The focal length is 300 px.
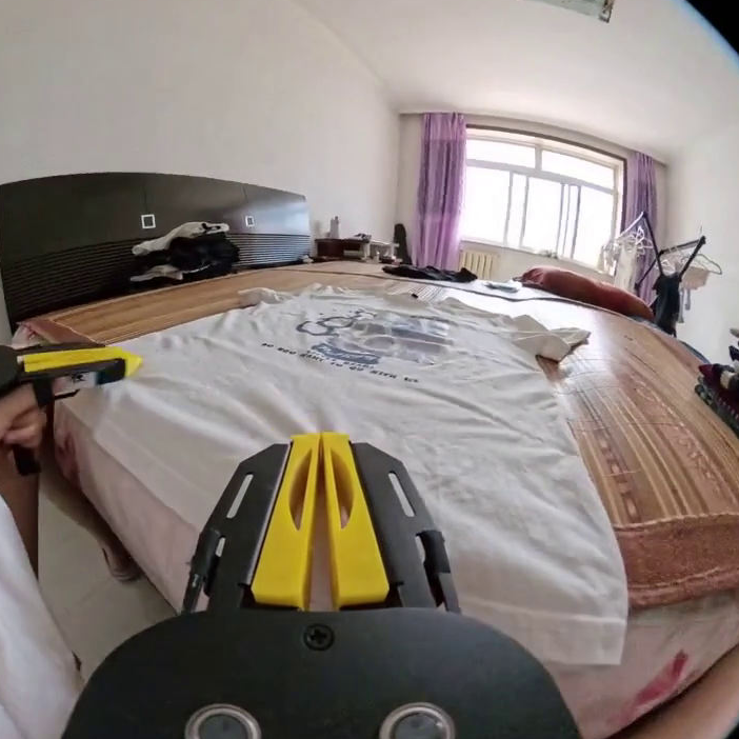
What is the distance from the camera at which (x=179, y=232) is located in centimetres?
101.2

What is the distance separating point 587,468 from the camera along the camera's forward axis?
21.9 centimetres

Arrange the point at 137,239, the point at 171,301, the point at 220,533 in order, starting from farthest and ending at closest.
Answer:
the point at 137,239
the point at 171,301
the point at 220,533

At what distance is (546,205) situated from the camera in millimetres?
3930

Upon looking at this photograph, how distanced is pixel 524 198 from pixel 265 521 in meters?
5.454

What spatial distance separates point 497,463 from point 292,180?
2798mm

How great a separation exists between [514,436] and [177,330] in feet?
1.769

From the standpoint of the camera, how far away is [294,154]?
7.241 ft

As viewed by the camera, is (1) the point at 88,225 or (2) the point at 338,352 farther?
(1) the point at 88,225

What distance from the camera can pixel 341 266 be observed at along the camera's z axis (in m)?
1.729

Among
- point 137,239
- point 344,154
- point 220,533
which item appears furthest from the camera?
point 344,154

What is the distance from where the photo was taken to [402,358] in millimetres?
420

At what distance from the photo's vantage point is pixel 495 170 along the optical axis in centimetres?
401.8

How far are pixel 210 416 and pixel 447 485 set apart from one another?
20.9 centimetres

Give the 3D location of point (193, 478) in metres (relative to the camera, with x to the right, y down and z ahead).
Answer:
(-0.125, 0.077, 0.178)

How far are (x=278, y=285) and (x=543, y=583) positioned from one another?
1023mm

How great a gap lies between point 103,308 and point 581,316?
1.487m

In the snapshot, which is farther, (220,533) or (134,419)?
(134,419)

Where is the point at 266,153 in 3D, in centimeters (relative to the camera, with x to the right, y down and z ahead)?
(-73.5, -173.7, 192.3)

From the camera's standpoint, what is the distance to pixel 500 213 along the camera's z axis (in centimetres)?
423.9

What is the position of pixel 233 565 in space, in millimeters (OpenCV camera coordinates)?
(-31, 46, 55)

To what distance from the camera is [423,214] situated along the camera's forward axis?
14.540 ft

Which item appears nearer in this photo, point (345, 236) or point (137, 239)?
point (137, 239)
